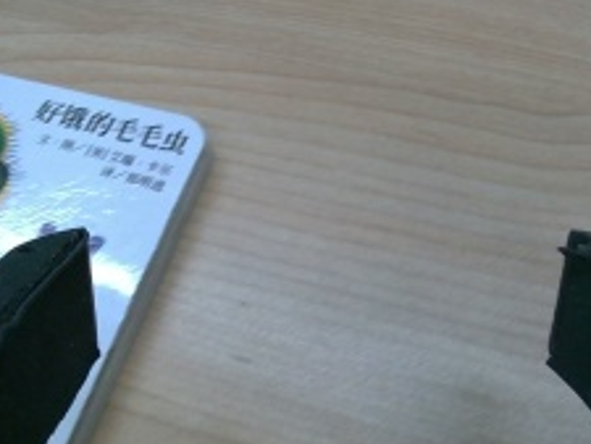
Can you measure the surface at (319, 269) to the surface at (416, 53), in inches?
Roughly 3 in
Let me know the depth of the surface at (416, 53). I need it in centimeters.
Roughly 18 cm
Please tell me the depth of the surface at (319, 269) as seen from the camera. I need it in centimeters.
Roughly 15 cm
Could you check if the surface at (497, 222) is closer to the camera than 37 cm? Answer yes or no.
Yes
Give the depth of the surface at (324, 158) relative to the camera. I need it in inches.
Roughly 7 in
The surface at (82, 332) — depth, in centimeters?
Roughly 9 cm
